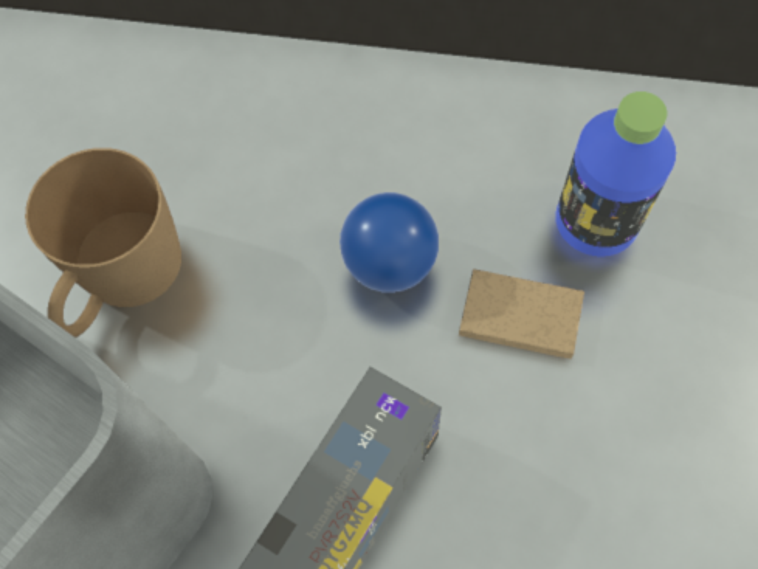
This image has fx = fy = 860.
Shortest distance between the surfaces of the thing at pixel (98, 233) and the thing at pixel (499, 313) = 0.212 metres
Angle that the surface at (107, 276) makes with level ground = 87 deg
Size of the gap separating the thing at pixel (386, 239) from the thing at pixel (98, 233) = 0.118 metres
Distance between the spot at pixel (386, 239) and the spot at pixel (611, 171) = 0.153 metres
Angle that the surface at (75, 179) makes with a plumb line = 3 deg
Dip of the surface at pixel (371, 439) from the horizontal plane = 0 deg
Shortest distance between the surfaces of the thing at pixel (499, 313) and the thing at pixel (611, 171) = 0.036 metres
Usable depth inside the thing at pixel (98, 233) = 0.075 metres
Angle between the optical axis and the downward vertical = 24 deg
